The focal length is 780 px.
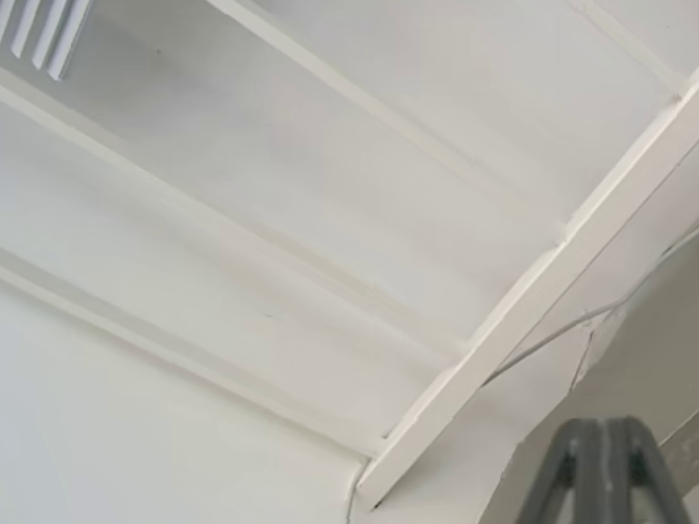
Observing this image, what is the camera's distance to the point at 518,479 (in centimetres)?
101.9

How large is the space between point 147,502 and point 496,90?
647 millimetres

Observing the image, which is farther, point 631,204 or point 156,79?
point 156,79

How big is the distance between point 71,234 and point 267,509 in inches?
15.32

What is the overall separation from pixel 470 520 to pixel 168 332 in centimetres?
46.4

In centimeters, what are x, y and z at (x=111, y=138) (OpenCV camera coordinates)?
(-21.5, -11.3, 84.8)

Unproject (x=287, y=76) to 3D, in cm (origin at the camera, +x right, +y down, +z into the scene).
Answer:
(-6.4, -22.0, 102.9)

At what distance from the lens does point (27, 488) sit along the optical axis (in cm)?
95.1

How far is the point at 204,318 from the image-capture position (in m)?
1.019

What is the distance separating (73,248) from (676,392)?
698 mm

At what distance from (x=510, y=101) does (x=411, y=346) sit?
1.137ft

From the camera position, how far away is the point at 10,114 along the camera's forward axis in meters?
1.008

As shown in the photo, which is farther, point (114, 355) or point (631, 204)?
point (114, 355)

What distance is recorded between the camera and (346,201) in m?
1.087

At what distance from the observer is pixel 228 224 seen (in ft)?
2.842

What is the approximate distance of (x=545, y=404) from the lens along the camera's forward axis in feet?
3.619

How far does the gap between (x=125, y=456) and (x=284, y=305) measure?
255mm

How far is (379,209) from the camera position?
1.085m

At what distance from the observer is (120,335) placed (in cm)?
96.3

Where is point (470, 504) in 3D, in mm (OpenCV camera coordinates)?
(165, 340, 1062)
